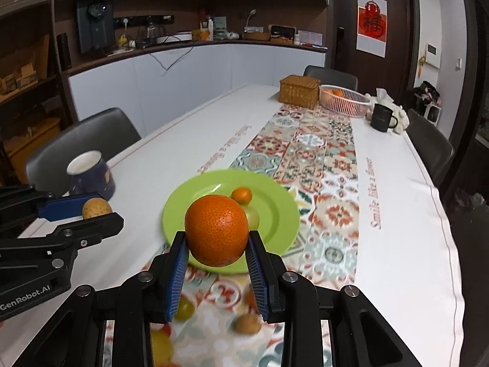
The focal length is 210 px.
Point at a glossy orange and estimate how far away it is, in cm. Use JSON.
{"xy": [216, 224], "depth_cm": 10.1}
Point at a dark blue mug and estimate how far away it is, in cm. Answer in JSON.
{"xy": [88, 171], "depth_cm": 33.2}
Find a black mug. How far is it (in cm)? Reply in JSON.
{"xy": [381, 119], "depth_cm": 61.7}
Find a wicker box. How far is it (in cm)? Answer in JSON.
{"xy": [299, 91], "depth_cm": 76.9}
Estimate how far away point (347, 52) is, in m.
1.591
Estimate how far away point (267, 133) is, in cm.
59.5
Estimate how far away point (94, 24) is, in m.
0.918
